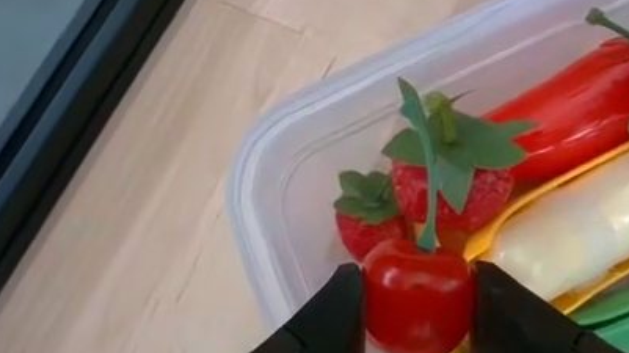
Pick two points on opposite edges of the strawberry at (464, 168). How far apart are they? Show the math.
True size ~ 3.3 cm
Opposite edges: (388, 144), (512, 184)
Apparent size = sqrt((512 - 388)**2 + (184 - 144)**2) = 130 px
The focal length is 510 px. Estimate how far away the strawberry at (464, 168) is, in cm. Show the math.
Distance = focal length * true size / apparent size = 510 * 3.3 / 130 = 12.9 cm
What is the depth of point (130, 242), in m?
0.179
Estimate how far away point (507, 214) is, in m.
0.130
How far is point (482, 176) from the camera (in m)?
0.124
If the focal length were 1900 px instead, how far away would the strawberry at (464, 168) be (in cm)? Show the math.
Distance = focal length * true size / apparent size = 1900 * 3.3 / 130 = 48.2 cm
